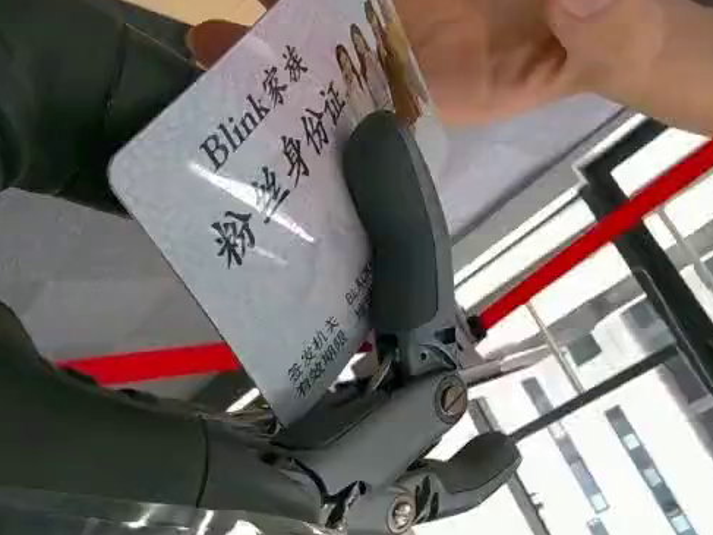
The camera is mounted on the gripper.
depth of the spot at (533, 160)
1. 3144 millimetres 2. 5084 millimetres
1
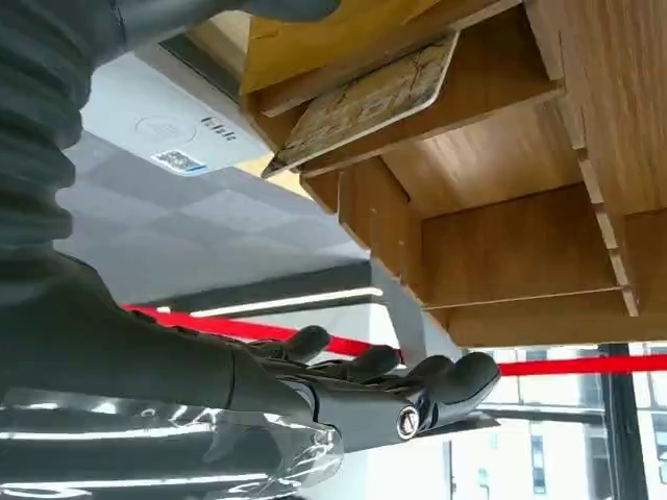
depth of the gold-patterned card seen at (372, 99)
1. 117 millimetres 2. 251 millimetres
1
